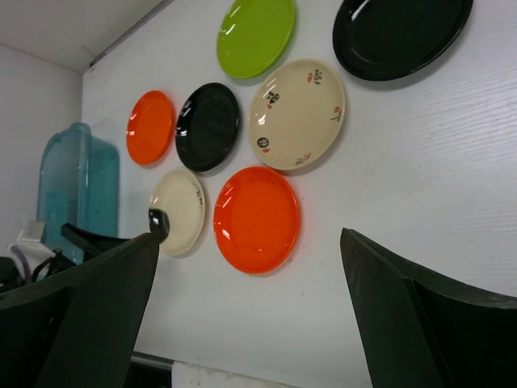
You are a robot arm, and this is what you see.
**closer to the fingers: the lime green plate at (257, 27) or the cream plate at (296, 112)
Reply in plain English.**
My pick is the cream plate.

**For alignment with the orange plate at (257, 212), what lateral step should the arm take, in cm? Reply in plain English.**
0.2 centimeters to the right, approximately.

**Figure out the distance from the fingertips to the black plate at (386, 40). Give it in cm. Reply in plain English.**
33.4 centimeters in a straight line.

